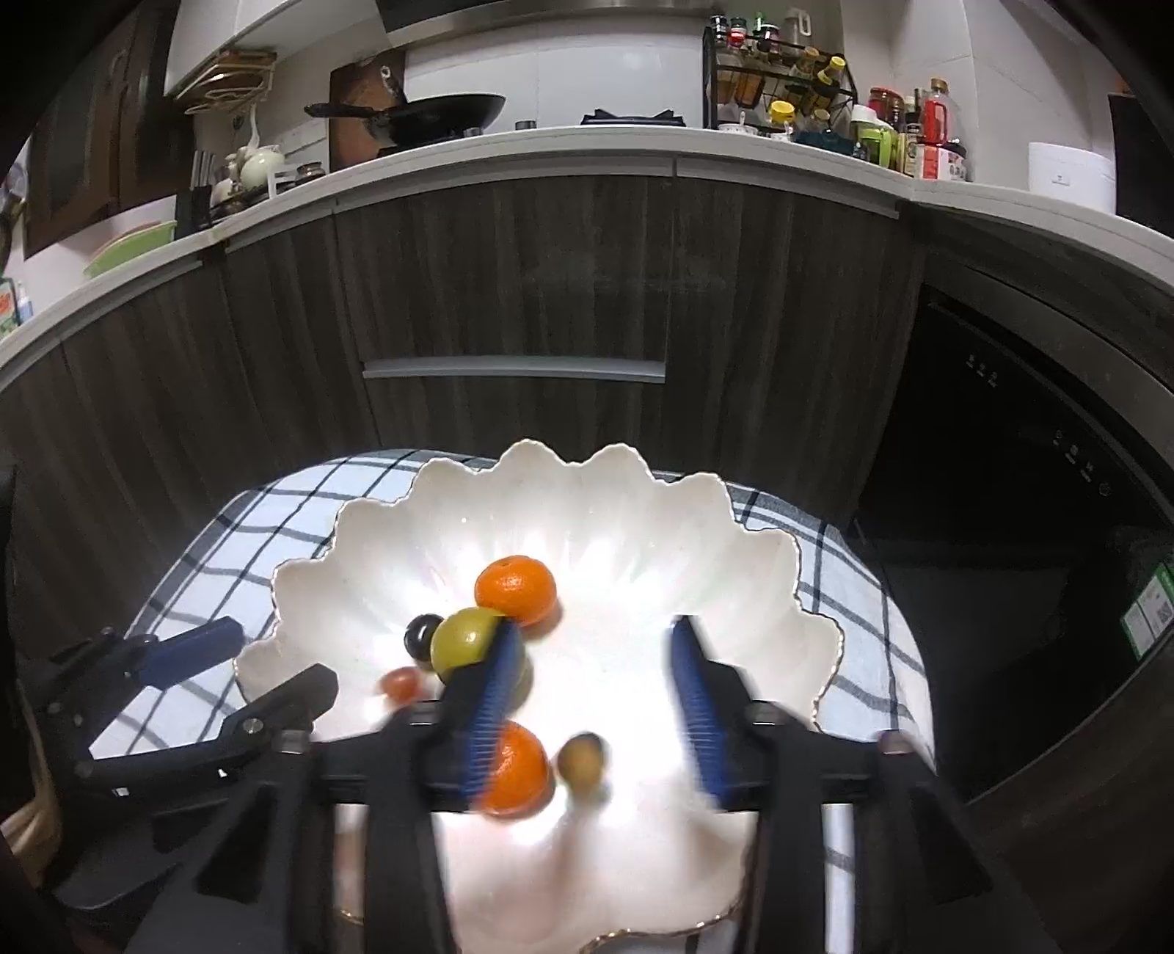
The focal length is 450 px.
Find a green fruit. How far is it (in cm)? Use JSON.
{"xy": [462, 637], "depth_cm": 19.9}
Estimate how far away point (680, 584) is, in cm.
25.7
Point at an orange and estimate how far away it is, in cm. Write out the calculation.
Pixel: (515, 588)
Edge pixels: (482, 570), (555, 604)
Apparent size = √((555 - 482)² + (604 - 570)²) = 81 px
Real size ≈ 4.5 cm
Depth = focal length × real size / apparent size = 450 × 4.5 / 81 = 25.0 cm
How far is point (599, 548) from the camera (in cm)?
28.7
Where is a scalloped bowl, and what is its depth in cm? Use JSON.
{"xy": [633, 548], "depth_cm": 28.0}
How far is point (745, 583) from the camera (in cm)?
22.8
